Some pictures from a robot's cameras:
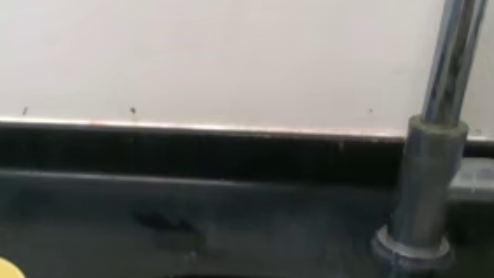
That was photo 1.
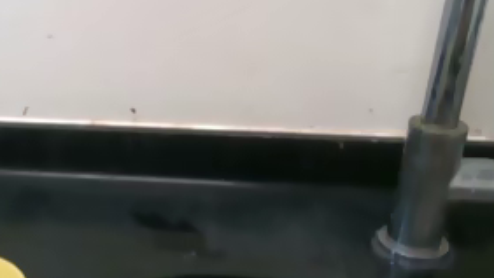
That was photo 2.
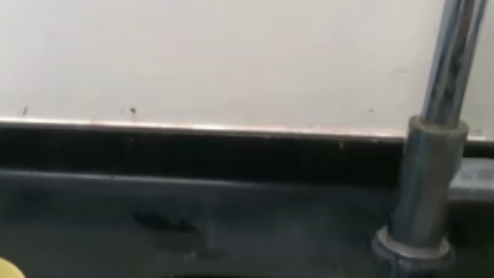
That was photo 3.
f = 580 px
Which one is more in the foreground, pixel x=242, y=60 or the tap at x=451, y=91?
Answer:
The tap at x=451, y=91
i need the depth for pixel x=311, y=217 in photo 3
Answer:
Around 46.7 cm
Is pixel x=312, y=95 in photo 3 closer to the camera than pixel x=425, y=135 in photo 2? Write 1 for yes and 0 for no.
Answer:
0
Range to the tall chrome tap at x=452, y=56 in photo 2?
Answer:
Around 38.4 cm
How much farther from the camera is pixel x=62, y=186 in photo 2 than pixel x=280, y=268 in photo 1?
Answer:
8.6 cm
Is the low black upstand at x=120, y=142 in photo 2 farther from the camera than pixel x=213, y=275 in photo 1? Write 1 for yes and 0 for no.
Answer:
1
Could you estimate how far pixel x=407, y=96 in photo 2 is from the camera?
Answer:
Around 50.3 cm
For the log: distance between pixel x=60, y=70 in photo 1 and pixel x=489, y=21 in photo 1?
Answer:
Around 34.9 cm
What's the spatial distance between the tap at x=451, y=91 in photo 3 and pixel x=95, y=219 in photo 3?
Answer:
Around 26.9 cm
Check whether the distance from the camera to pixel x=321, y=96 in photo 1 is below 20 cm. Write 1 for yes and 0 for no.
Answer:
0
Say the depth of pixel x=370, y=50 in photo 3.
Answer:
Around 48.8 cm
